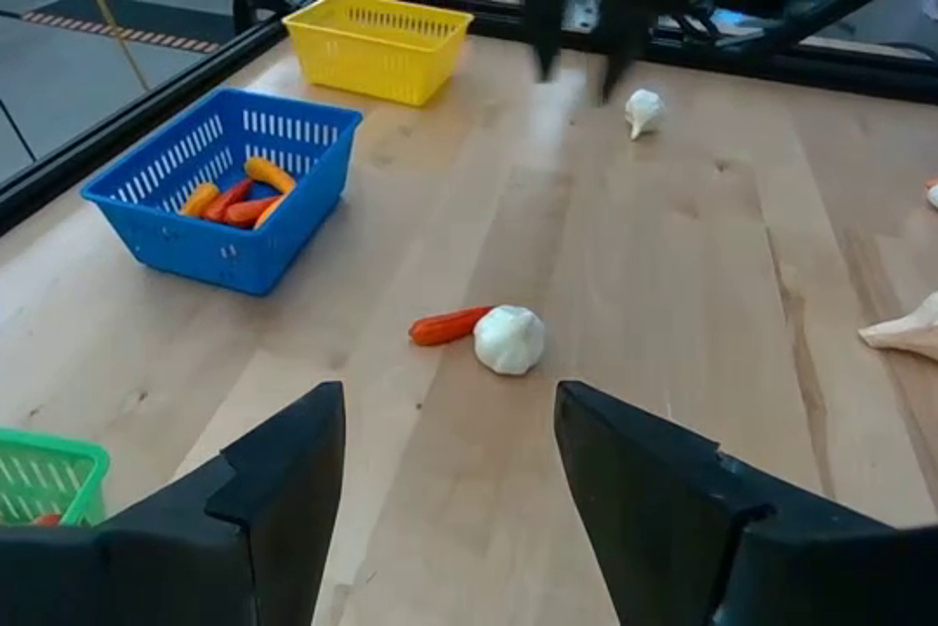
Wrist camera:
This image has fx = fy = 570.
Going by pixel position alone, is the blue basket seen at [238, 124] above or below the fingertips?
above
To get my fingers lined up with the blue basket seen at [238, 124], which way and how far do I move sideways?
12.8 cm to the left
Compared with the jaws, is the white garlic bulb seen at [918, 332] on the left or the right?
right
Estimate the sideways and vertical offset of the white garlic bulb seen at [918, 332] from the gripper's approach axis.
27.5 cm to the right, 5.6 cm down
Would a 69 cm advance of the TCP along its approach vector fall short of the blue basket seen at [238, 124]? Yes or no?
no
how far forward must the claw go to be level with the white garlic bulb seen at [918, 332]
19.0 cm
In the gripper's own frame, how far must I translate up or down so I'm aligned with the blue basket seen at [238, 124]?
4.9 cm up
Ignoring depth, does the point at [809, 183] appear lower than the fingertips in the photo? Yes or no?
no
